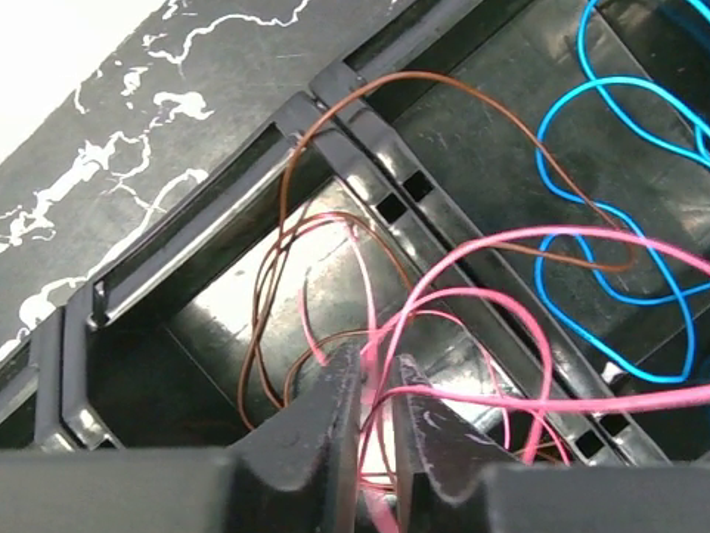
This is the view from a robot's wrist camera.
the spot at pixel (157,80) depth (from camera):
25 cm
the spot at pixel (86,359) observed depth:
19 cm
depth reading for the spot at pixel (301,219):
24 cm
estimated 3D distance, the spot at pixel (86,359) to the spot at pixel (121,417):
2 cm
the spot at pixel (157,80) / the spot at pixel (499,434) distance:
21 cm
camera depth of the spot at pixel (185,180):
25 cm
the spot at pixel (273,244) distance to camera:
24 cm
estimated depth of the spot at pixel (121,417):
18 cm
